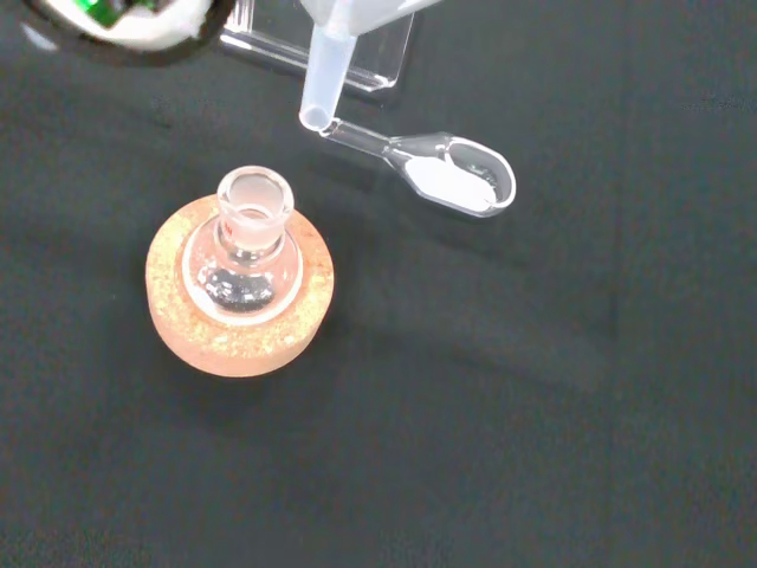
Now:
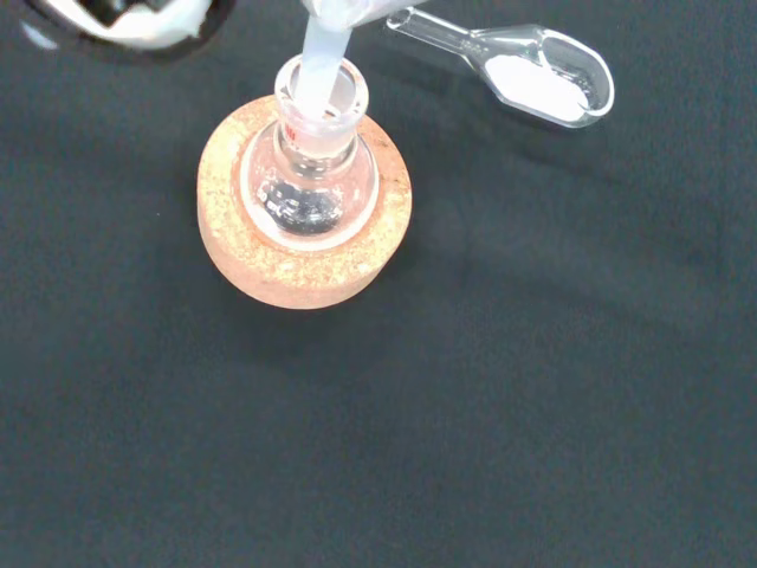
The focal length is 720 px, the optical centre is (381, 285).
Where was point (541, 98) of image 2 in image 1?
[453, 193]
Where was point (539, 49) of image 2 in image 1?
[446, 152]
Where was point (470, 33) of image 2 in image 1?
[389, 140]
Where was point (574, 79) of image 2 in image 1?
[482, 176]
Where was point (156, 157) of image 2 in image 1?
[113, 247]
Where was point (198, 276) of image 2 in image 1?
[146, 349]
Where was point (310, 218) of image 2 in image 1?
[243, 298]
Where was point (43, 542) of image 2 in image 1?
out of view
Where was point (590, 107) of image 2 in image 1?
[496, 199]
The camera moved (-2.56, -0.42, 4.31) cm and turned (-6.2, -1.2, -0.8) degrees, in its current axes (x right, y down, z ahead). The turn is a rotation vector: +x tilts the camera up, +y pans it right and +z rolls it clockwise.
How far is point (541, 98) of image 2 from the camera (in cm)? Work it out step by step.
Match in image 1: (453, 193)
Lens distortion: small
Corrected for the turn = (453, 193) rotated by (6.2, 1.2, 0.8) degrees = (472, 113)
Disparity in x = 472 - 541 = -69 px
Pixels from centre = 472 - 381 = 91 px
Depth = (focal length * move right - pixels from centre * move ahead) / disparity = (720 * (-2.56) - 91 * 4.31) / (-69) = (-1843.2 - 392.21) / (-69) = -2235.41 / (-69) = 32.4 cm
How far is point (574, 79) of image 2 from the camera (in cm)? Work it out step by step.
Match in image 1: (482, 176)
Lens distortion: small
Corrected for the turn = (482, 176) rotated by (6.2, 1.2, 0.8) degrees = (502, 96)
Disparity in x = 502 - 574 = -72 px
Pixels from centre = 502 - 381 = 121 px
Depth = (focal length * move right - pixels from centre * move ahead) / disparity = (720 * (-2.56) - 121 * 4.31) / (-72) = (-1843.2 - 521.51) / (-72) = -2364.71 / (-72) = 32.8 cm
